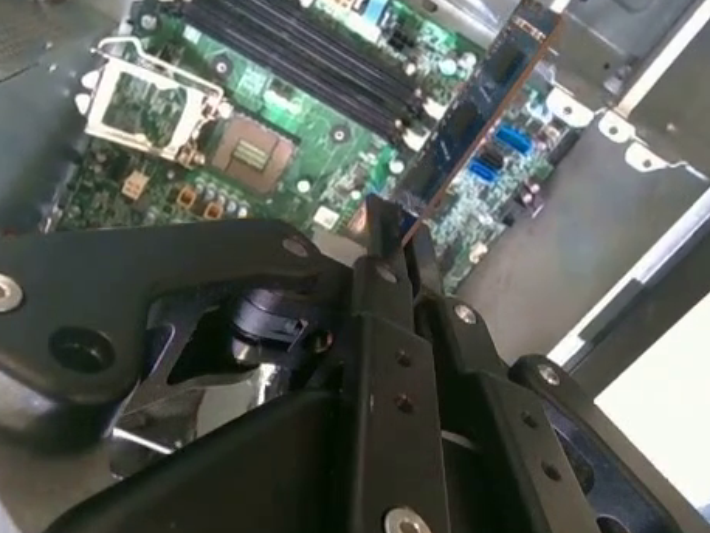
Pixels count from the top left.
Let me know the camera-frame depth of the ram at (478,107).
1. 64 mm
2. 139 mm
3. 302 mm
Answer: 2
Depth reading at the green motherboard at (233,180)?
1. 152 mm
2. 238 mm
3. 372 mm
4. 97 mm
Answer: 3
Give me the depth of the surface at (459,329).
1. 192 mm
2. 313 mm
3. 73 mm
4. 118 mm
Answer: 4
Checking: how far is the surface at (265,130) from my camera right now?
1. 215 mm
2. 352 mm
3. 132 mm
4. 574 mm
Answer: 2
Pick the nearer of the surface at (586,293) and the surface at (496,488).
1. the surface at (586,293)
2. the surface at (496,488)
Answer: 2
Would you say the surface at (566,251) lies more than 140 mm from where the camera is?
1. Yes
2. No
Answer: 1
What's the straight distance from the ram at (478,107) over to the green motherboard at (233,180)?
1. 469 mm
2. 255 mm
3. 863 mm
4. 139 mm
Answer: 2
